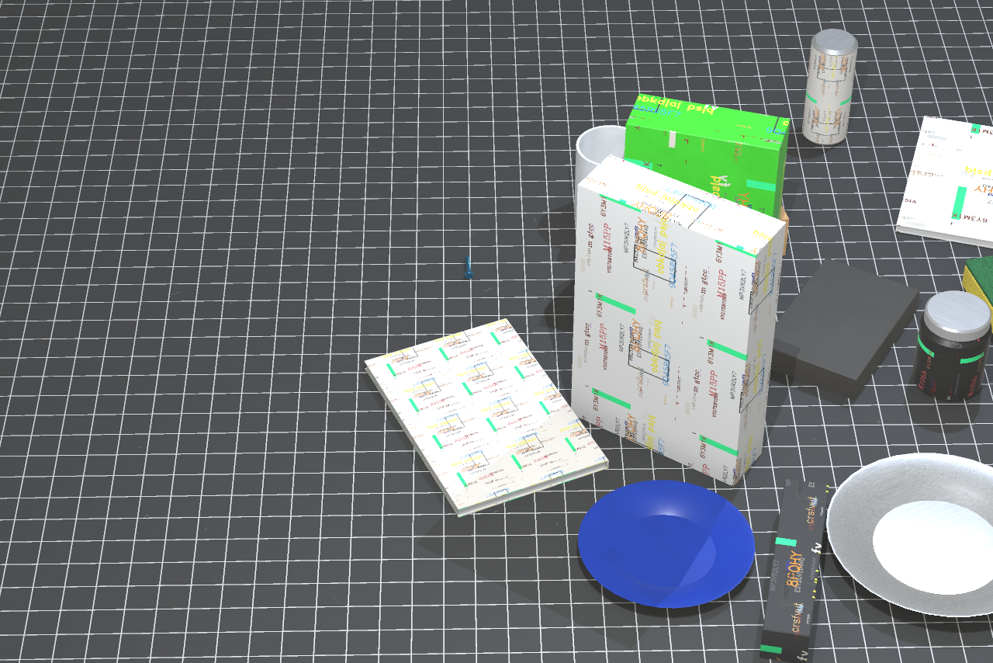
The distance between the lens and the spot at (x=852, y=540) is 2.17 m.
The Euclidean distance from the jar at (x=953, y=345) to the plate at (x=918, y=532) measures 0.21 m.
Straight-line distance, the box at (x=674, y=317) to the spot at (x=501, y=398): 0.25 m.
The distance between the lens and the spot at (x=158, y=507) is 2.22 m.
Looking through the camera, the box at (x=674, y=317) is about 2.16 m away.
